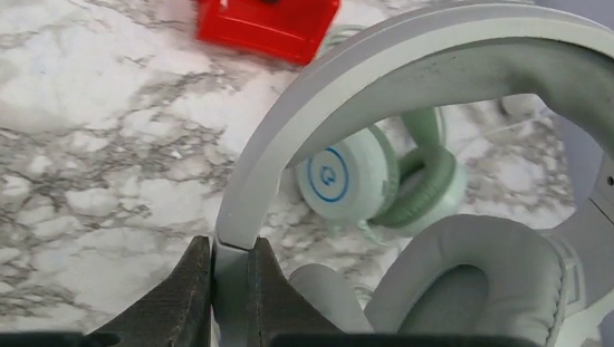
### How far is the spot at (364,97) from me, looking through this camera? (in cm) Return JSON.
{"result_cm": 13.4}

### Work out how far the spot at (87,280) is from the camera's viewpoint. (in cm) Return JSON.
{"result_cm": 36.0}

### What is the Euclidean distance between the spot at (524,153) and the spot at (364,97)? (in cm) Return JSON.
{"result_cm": 67.2}

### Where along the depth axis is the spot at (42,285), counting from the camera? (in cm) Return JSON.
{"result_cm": 34.0}

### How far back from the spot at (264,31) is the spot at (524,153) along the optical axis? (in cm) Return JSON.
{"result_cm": 29.5}

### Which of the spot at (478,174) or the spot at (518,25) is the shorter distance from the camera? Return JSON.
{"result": "spot at (518,25)"}

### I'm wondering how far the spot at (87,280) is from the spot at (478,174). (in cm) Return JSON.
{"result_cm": 50.8}

